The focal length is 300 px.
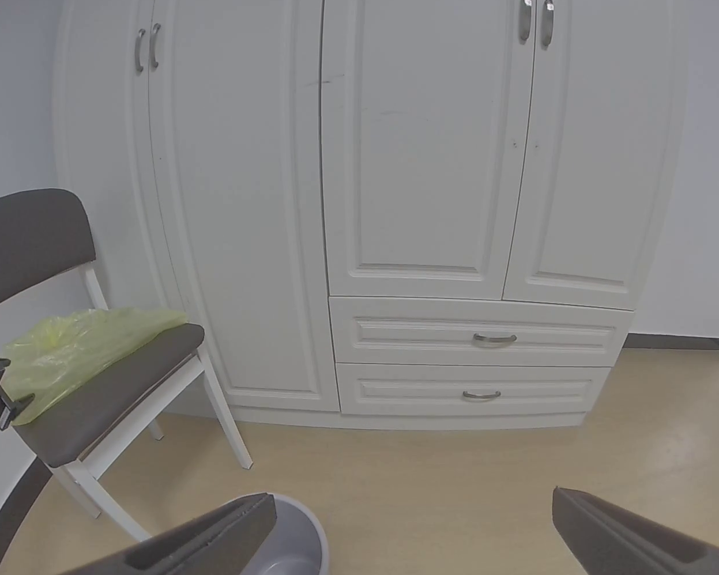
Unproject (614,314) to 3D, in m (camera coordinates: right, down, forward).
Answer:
(0.655, 0.043, 0.603)

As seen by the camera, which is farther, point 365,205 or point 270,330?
point 270,330

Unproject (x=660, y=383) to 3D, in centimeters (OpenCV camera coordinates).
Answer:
(136.0, 37.3, 89.1)

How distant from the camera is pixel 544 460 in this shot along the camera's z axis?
0.662m

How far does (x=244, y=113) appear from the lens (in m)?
0.569

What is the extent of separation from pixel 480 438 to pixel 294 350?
60.6 cm

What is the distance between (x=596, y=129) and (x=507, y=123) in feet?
0.650

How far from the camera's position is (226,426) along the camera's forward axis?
0.672 meters

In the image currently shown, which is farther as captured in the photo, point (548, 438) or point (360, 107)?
point (548, 438)

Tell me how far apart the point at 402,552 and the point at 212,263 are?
31.14 inches

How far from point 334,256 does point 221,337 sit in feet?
1.282

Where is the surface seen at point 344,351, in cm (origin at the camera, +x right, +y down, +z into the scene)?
(-3.9, 15.7, 74.0)

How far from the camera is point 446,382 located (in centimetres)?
73.9

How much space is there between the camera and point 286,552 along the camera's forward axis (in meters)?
0.463

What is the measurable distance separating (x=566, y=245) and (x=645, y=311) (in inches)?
44.70

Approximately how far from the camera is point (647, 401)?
803 millimetres

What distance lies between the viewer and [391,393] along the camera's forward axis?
772 millimetres

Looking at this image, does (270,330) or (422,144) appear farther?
(270,330)

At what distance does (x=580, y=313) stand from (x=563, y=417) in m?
0.385

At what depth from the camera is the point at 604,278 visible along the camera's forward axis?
0.580 meters

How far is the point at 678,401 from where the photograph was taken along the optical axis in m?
0.771
